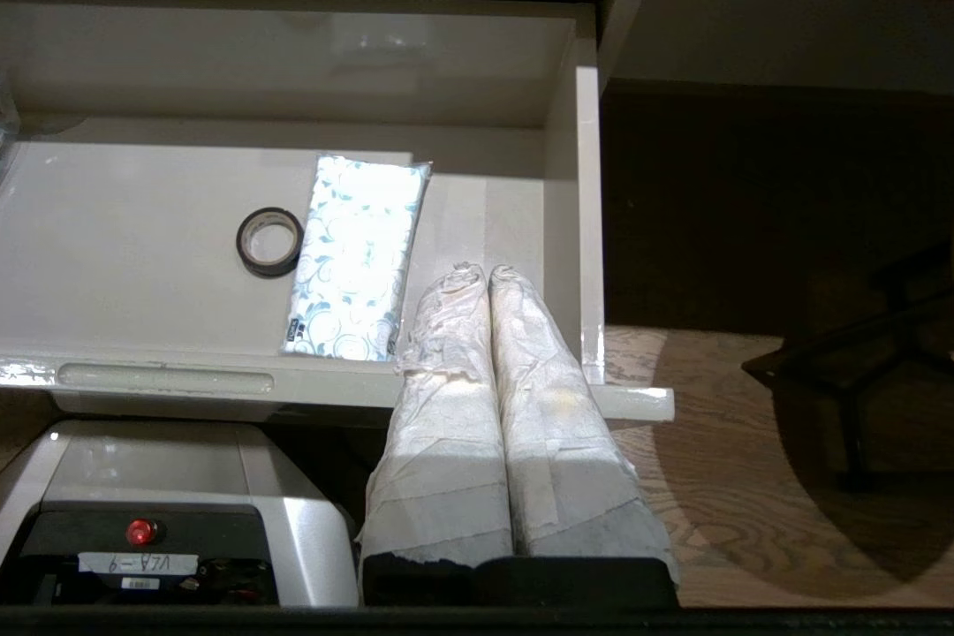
* **width (the tape roll located at (267, 217)):** 2.5 in
